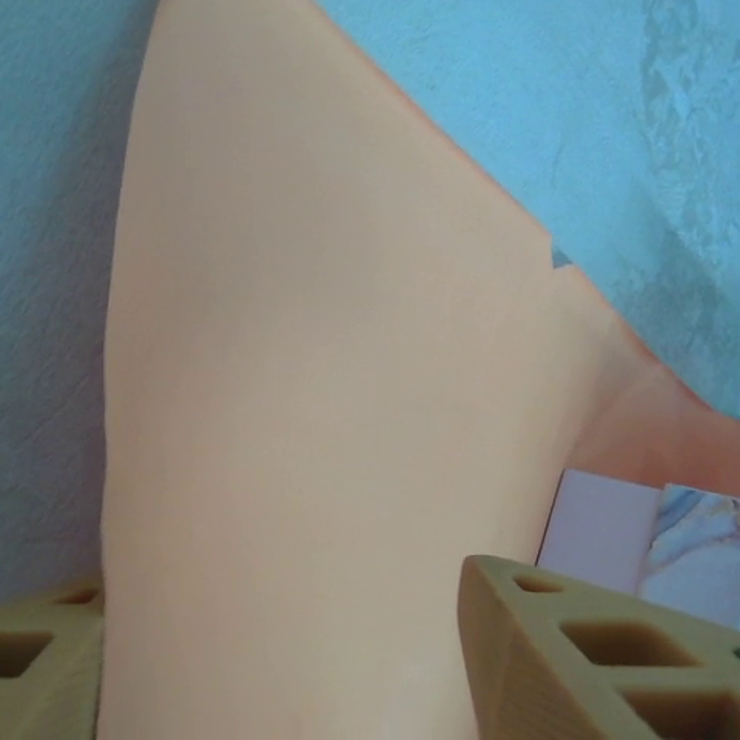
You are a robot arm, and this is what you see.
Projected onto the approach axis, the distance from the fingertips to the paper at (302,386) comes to 2.6 inches.
